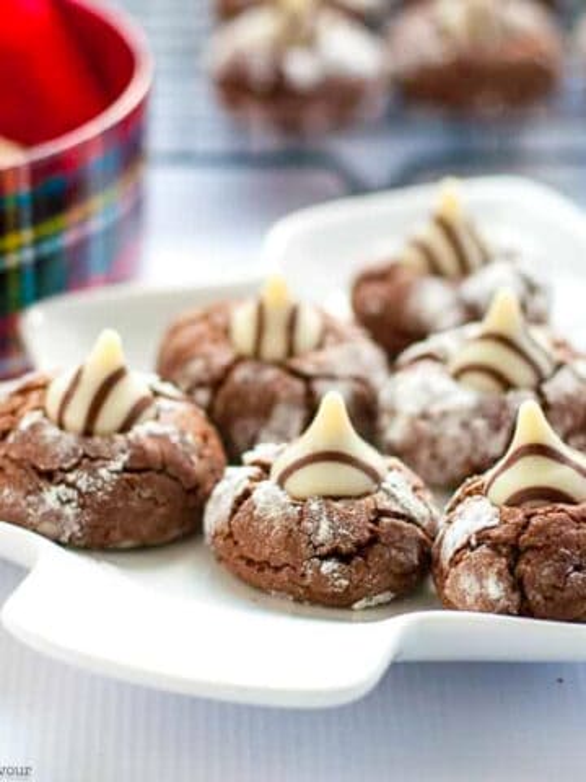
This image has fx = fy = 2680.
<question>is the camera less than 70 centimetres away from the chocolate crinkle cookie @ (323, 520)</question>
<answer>Yep.</answer>
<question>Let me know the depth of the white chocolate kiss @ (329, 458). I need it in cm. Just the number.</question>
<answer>53.1</answer>
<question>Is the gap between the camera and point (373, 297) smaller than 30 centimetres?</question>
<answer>Nope.</answer>
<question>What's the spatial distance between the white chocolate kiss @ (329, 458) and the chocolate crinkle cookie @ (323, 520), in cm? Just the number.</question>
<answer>1.3</answer>
